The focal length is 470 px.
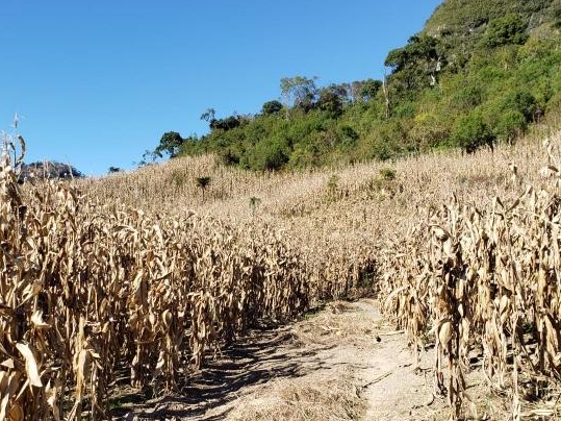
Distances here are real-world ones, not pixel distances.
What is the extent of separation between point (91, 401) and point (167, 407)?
93cm

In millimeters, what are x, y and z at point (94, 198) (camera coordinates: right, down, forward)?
(-3132, -201, 7715)

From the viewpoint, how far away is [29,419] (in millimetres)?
2681

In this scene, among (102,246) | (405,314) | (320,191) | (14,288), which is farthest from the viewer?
(320,191)

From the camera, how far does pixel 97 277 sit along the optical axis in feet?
15.6

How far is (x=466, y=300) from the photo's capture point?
441 centimetres

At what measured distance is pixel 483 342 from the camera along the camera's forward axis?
4.79 meters

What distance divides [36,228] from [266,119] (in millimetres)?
49726

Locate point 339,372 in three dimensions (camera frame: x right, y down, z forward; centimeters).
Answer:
(80, 219, 630)

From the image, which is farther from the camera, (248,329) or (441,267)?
(248,329)

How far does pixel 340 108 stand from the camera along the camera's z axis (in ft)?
181

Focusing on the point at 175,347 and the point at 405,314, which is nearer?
the point at 175,347

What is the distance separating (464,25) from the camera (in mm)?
84533

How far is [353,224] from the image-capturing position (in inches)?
799

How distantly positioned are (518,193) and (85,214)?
5.39m

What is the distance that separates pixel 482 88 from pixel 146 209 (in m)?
35.9

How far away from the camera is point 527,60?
41.5 m

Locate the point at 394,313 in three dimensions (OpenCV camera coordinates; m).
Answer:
(2.36, 2.14, 9.90)

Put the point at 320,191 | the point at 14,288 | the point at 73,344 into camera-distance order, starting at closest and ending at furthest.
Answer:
the point at 14,288, the point at 73,344, the point at 320,191

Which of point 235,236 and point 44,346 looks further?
point 235,236

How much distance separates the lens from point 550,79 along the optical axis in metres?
35.0

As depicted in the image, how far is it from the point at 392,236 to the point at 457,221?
6042 mm

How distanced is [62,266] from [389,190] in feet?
72.2
